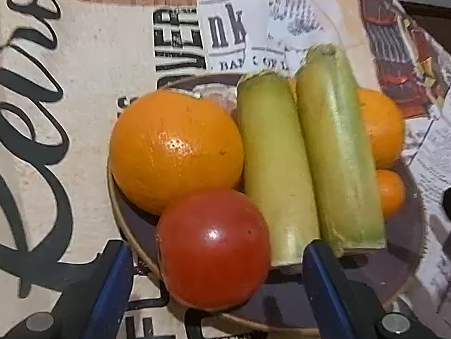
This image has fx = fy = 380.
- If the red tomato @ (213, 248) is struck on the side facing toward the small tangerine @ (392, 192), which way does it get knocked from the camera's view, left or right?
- left
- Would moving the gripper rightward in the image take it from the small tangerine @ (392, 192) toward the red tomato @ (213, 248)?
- no
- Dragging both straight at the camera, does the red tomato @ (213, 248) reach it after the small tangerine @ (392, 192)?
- no
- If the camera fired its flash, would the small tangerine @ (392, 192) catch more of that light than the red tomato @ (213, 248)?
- no
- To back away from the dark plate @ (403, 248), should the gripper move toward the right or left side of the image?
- left
